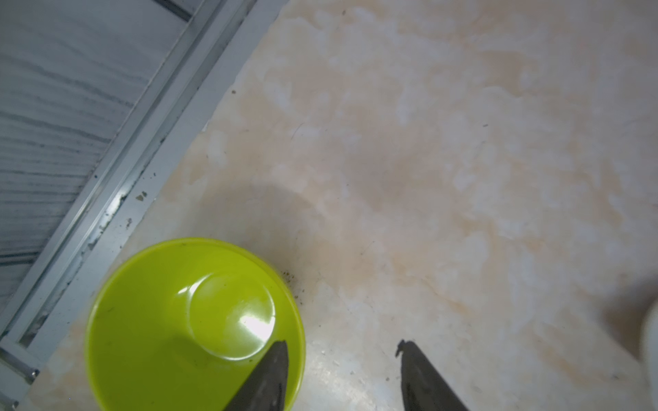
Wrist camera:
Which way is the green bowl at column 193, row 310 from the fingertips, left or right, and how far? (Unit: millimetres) Relative to the jaws, the side-to-side position of the green bowl at column 193, row 310 is 103 millimetres left.
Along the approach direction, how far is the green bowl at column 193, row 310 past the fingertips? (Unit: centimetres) Along the gripper's pointing direction, the green bowl at column 193, row 310 lies ahead of the fingertips by 5.6 centimetres.
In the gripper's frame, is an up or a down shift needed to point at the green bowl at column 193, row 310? In the gripper's own frame, the vertical direction toward the green bowl at column 193, row 310 is down.
